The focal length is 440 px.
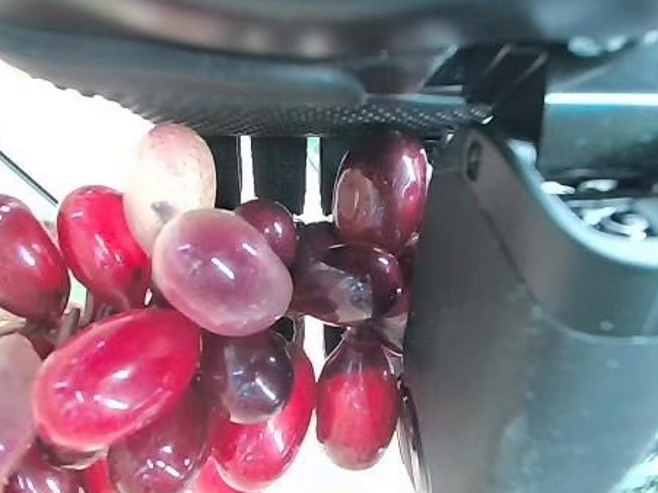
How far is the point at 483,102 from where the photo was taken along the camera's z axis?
0.066 metres

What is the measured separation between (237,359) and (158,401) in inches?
0.56

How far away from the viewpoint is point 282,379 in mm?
78

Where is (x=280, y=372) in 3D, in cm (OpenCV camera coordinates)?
(-0.9, 2.3, 7.8)

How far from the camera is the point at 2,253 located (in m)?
0.076

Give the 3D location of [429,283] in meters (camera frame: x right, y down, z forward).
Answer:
(0.017, 0.006, 0.074)

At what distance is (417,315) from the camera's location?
0.078 metres

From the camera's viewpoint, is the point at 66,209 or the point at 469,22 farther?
the point at 66,209

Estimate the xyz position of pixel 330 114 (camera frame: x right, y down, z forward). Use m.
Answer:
(0.000, -0.022, 0.073)

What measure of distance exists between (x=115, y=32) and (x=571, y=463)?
7.8 centimetres

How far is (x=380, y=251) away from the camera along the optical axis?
86mm

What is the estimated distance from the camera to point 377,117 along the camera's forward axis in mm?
79

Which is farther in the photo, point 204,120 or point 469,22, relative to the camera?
point 204,120

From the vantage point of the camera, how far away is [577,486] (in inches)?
2.46

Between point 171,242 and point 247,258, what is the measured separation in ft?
0.041

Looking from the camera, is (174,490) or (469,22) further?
(174,490)

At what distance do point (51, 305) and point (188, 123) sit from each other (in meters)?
0.043

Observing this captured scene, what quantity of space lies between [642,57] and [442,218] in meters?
0.030

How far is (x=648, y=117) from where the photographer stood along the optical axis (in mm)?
53

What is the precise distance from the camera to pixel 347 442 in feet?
0.276
